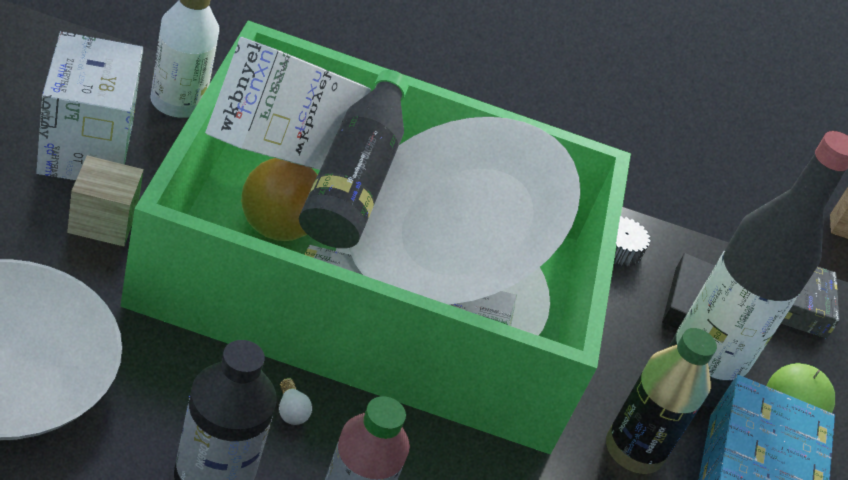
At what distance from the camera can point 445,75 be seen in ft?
10.086

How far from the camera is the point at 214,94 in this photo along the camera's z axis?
1.199 m

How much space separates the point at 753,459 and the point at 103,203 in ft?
2.006

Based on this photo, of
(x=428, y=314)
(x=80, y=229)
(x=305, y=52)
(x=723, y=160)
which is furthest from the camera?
(x=723, y=160)

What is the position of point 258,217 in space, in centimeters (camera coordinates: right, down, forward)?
(-15.3, -2.1, 121.2)

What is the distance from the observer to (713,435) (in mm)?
1192

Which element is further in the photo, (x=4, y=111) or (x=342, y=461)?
(x=4, y=111)

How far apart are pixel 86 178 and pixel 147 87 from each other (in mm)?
219

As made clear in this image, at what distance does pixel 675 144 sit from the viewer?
10.217ft

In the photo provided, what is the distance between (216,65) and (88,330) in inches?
73.03

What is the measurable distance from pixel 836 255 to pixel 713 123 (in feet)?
1.525

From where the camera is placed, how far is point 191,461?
3.277ft

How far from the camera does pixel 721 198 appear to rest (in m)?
3.009

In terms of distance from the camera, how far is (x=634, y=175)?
9.797ft

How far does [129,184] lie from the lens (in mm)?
1185

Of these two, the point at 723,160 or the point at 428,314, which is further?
the point at 723,160

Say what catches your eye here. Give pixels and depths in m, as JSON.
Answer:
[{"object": "plate", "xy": [469, 209], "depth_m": 1.184}, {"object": "block", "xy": [104, 200], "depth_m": 1.165}]

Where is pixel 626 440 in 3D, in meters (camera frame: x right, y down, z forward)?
(0.178, 0.176, 1.150)
